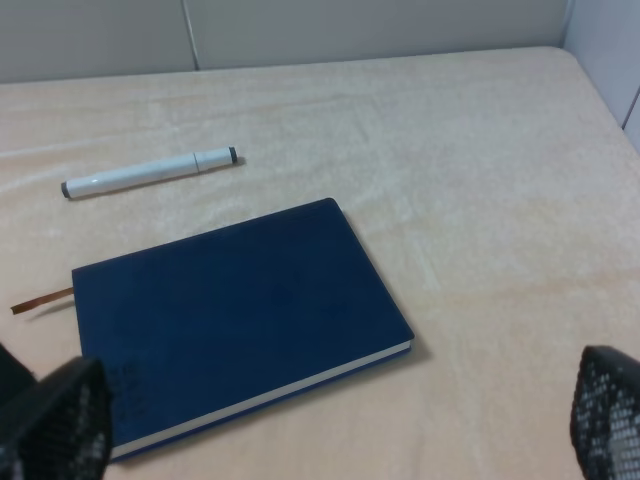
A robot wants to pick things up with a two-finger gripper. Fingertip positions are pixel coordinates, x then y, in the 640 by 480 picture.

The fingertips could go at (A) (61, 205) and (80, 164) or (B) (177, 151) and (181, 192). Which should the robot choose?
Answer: B

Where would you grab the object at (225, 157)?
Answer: [[158, 157], [161, 194]]

